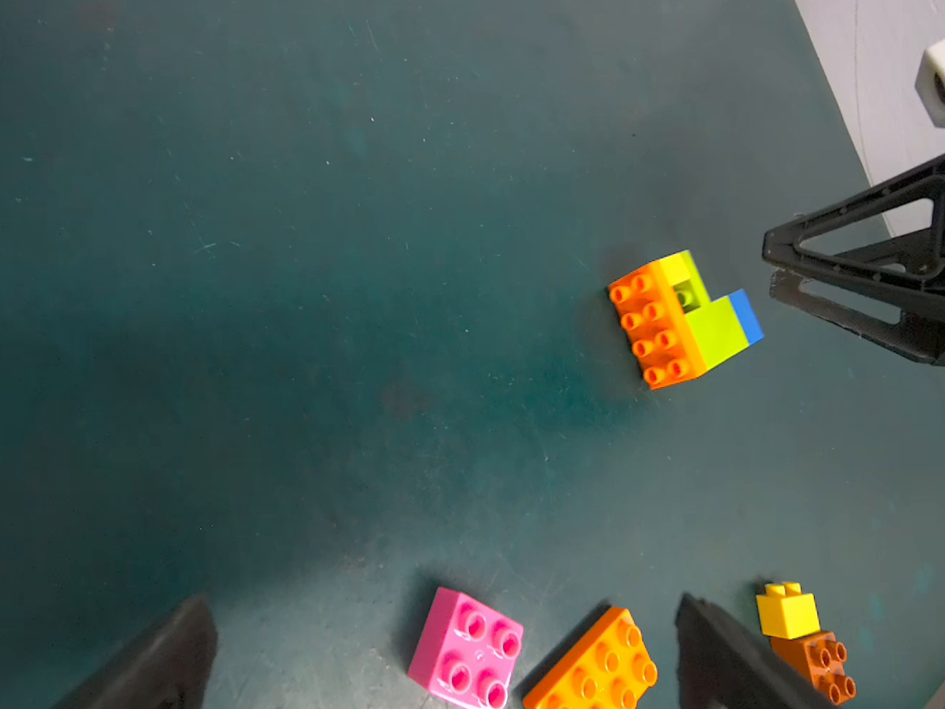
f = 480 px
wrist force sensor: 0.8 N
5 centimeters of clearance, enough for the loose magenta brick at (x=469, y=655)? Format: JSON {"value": true}
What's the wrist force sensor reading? The wrist force sensor reads 0.8 N.
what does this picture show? Colourful toy bricks on a dark green surface, with a black gripper reaching in from the right and blurry gripper fingers at the bottom.
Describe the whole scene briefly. A scuffed dark green surface has a few bright toy bricks on it, some loose and some stuck together, mostly toward the right and bottom. A black gripper with open-frame fingers comes in from the right, and the camera's own gripper fingers are blurred at the bottom edge. Much of the left side of the surface is empty.
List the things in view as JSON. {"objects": ["pink toy brick", "orange toy brick", "stack of orange, lime green and blue toy bricks", "yellow and dark orange toy bricks", "black gripper on the right", "blurry dark gripper fingers at the bottom edge", "dark green scuffed surface"]}
